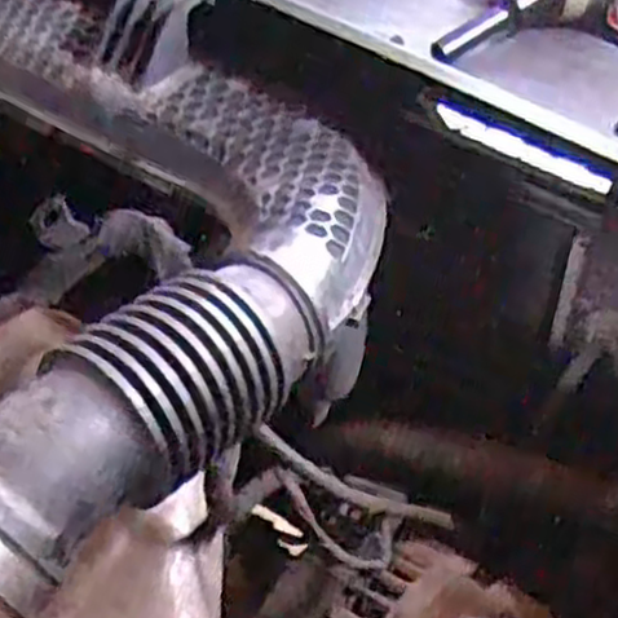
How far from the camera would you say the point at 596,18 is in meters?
0.559

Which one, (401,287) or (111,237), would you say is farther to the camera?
(401,287)

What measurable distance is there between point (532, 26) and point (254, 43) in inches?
6.05

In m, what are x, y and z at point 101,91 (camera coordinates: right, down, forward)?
(-0.113, -0.119, 0.582)

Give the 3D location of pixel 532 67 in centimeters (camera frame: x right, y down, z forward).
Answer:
(11.8, -12.7, 53.2)

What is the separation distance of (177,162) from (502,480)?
0.265 meters

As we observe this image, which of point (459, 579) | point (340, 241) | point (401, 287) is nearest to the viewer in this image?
point (340, 241)

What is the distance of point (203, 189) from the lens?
1.813 feet

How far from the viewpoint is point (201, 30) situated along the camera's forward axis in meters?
0.587

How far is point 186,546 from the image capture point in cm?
49.6

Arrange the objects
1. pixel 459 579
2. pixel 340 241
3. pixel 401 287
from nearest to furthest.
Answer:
1. pixel 340 241
2. pixel 459 579
3. pixel 401 287

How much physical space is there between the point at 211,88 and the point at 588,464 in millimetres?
311

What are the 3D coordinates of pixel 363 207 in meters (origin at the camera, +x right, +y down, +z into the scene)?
(0.028, -0.049, 0.500)

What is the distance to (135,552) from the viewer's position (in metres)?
0.503

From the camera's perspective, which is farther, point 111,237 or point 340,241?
point 111,237

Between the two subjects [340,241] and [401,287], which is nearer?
[340,241]

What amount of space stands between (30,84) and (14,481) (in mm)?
322

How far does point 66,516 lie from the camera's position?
1.181ft

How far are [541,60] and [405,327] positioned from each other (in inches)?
6.85

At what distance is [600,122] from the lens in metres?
0.507

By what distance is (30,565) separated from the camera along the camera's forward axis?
13.70 inches

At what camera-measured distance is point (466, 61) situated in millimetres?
527

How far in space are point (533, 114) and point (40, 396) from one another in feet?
0.879
